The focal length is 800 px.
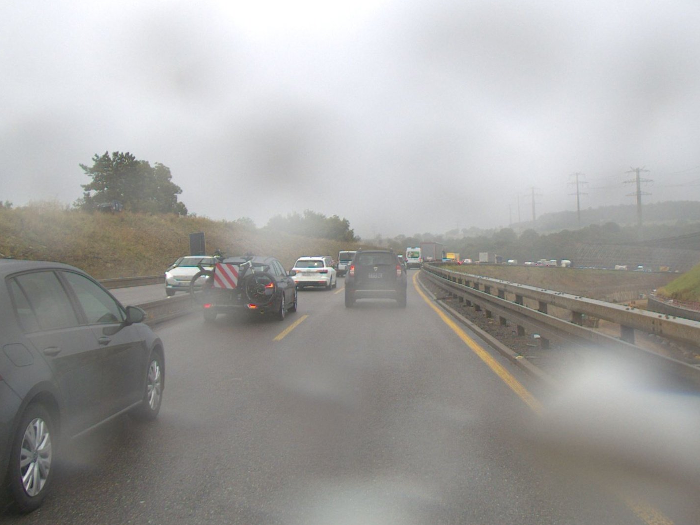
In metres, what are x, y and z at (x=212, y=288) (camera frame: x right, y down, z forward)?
(-2.84, 0.51, 16.66)

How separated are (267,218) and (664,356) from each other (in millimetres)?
11503

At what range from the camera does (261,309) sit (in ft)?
56.3

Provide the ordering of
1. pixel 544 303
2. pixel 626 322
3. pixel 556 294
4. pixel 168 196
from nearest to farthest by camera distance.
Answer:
pixel 626 322 → pixel 556 294 → pixel 544 303 → pixel 168 196

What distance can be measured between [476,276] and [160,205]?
7759 mm

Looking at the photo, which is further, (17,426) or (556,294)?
(556,294)

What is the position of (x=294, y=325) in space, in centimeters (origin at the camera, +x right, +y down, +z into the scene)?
(-117, 127, 1696)

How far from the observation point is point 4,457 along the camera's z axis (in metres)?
4.34

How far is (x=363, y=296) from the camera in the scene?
22541 millimetres

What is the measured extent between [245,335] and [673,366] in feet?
38.6

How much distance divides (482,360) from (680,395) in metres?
5.55

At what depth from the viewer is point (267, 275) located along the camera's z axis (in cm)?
1679

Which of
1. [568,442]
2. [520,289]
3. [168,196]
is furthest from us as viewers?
[168,196]

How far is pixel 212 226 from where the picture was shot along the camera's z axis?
54.6 ft

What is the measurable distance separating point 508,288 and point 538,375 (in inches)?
211

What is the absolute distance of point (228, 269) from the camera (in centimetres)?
1672

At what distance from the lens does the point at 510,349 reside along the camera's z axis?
465 inches

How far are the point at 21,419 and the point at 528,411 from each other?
186 inches

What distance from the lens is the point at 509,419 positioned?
7.29 m

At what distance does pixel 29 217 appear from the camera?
184 feet

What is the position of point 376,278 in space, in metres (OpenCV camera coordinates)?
(0.74, 0.42, 22.17)

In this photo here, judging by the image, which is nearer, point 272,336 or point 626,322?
point 626,322

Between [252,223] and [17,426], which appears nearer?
[17,426]
